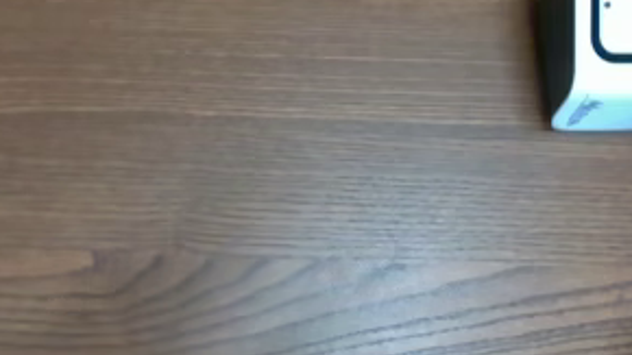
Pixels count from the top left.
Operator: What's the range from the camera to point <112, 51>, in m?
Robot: 0.457m.
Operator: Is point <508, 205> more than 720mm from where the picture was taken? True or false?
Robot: False.
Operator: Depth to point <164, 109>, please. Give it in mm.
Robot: 450mm.
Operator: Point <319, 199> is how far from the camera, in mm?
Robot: 444mm.
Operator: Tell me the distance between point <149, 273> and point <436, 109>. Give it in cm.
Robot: 21.0cm.
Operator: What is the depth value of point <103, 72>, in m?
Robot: 0.453m.
